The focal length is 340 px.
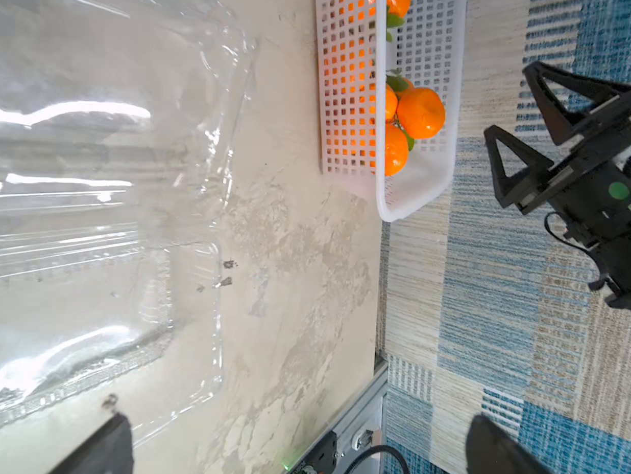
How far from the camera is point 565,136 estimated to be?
29.9 centimetres

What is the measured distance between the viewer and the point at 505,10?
505 millimetres

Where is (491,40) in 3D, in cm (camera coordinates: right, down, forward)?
(26.3, -27.6, 52.2)

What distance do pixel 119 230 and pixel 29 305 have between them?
0.071 meters

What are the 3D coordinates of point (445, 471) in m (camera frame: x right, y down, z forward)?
(0.263, 0.446, 0.711)

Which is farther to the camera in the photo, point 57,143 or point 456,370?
point 456,370

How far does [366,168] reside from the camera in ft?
1.265

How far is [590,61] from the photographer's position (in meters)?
0.461

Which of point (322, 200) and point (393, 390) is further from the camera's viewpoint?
point (393, 390)

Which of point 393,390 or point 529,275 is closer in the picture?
point 529,275

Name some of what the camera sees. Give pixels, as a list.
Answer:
- clear container (66,309)

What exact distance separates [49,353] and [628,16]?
68.5 cm

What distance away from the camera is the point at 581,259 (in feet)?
1.650

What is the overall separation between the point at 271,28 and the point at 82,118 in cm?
20.8

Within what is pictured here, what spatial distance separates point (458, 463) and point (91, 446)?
0.790m

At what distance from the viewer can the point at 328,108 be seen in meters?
0.412

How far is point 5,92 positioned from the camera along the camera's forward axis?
19.0 cm

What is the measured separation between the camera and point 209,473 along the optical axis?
1.200ft
